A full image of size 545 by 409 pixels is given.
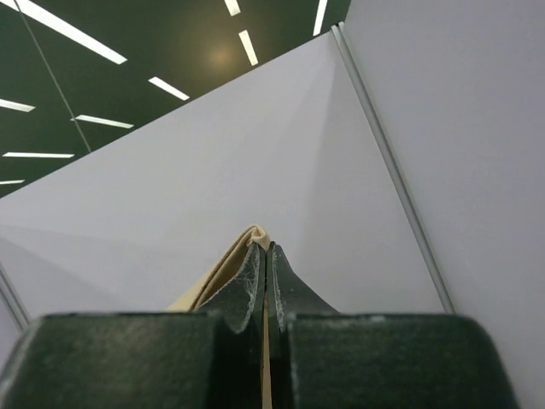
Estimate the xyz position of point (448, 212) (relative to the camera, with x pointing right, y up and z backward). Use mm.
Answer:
(364, -17, -687)

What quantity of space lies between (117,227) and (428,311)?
92.0 centimetres

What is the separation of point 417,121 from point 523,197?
0.282 m

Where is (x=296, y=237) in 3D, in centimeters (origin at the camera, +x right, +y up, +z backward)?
(6.8, -9.1, -93.1)

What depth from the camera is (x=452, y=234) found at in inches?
27.88

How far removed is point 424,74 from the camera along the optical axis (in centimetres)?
57.3

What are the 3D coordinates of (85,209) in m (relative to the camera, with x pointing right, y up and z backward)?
(-0.538, -0.014, -0.953)

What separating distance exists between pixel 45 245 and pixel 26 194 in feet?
0.522

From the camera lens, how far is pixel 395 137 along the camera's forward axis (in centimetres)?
82.8

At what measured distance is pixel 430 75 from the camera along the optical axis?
1.817 feet

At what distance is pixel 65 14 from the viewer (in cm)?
214.5

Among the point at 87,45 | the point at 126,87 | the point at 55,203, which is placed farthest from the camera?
the point at 126,87

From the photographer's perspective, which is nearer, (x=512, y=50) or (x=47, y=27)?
(x=512, y=50)

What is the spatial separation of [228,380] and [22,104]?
320.3cm

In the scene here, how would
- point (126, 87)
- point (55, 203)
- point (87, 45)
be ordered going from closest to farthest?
point (55, 203), point (87, 45), point (126, 87)

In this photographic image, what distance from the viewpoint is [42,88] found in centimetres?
249.1

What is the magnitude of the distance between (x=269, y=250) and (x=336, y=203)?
795 millimetres

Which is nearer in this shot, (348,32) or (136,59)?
(348,32)

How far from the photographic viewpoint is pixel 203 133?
908 millimetres

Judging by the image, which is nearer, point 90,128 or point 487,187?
point 487,187

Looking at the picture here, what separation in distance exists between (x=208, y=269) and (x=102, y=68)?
230.3cm

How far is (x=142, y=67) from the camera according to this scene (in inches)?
105.08

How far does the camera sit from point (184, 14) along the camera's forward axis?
245.3 cm
